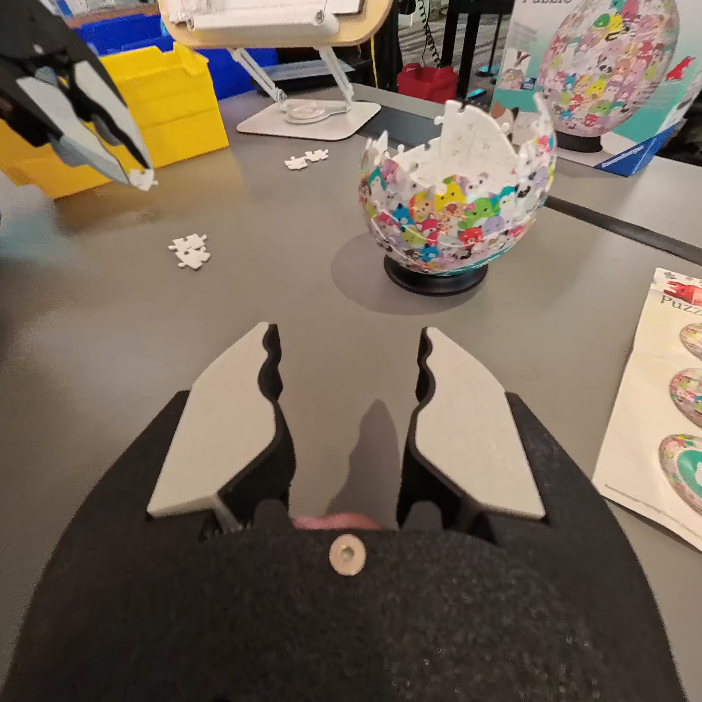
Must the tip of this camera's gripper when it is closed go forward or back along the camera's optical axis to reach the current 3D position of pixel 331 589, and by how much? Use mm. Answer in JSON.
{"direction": "back", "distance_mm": 98}

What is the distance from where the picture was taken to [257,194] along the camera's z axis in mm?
377

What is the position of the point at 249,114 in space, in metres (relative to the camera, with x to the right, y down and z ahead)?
(-0.199, -0.460, 0.575)

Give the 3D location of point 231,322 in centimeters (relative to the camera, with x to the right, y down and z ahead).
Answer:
(-10.0, -2.4, 24.7)

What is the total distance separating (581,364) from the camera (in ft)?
0.65

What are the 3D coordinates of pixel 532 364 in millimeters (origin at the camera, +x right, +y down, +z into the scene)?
(123, 9, 200)

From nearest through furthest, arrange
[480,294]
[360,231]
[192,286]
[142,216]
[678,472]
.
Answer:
[678,472] → [480,294] → [192,286] → [360,231] → [142,216]

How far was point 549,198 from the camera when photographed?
31.6 centimetres

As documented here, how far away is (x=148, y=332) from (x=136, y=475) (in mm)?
226

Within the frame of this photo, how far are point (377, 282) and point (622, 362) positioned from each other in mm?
183

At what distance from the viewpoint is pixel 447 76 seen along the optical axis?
6.601ft

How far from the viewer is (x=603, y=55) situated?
293 mm

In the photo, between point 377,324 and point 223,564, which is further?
point 377,324

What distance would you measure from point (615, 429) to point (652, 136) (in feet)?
1.07

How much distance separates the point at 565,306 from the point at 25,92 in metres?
0.48

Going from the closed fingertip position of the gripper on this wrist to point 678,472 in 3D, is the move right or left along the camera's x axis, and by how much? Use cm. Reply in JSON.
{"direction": "right", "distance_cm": 17.2}

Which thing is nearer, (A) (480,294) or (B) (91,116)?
(A) (480,294)

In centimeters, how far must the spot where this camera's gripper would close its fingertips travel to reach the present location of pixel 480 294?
15.1

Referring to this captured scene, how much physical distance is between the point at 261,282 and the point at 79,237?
261 millimetres

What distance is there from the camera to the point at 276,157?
0.44m

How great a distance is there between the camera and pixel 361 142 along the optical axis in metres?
0.45

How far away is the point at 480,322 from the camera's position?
0.739ft

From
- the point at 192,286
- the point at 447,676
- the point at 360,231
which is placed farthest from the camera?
the point at 360,231

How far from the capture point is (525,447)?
0.07m

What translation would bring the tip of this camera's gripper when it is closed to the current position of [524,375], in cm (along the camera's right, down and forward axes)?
(11.6, 2.6, 5.3)

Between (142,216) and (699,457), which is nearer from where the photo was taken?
(699,457)

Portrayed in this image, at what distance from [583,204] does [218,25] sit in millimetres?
494
